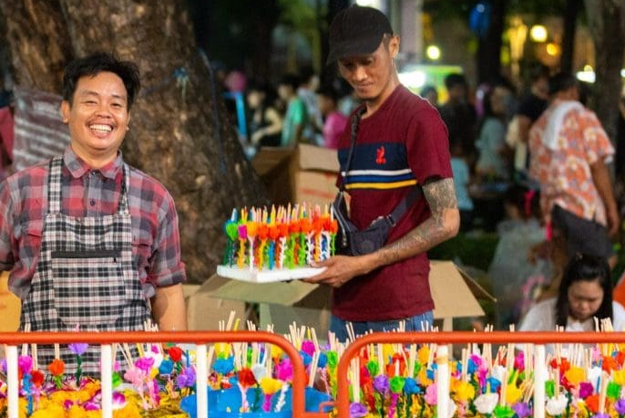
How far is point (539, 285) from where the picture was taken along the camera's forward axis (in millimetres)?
10381

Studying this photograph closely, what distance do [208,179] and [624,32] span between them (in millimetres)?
8076

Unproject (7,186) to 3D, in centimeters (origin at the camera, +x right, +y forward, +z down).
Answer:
(-103, 489, -8)

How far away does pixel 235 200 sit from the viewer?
27.8 feet

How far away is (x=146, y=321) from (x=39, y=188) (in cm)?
57

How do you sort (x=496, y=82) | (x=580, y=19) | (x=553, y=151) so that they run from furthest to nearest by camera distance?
(x=580, y=19), (x=496, y=82), (x=553, y=151)

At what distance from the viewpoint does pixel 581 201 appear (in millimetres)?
10002

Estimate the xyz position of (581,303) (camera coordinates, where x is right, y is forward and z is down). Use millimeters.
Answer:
(1300, 7113, 456)

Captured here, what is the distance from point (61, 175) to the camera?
4893mm

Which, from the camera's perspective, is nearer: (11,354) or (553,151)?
(11,354)

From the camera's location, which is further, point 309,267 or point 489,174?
point 489,174

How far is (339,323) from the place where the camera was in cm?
548

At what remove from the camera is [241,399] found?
426 centimetres

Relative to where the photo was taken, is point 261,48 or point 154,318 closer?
point 154,318

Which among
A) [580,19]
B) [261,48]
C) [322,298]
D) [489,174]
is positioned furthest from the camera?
[580,19]

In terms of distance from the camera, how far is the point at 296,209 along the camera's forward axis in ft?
19.0

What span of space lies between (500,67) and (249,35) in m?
16.3

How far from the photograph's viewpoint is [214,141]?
839cm

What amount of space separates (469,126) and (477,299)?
407 inches

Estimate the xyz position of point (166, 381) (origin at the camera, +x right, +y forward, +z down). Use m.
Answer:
(-0.48, 4.74, 0.56)

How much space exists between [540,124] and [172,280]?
5.73 m

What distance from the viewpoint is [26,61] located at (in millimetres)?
8586

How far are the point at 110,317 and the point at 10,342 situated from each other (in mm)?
722
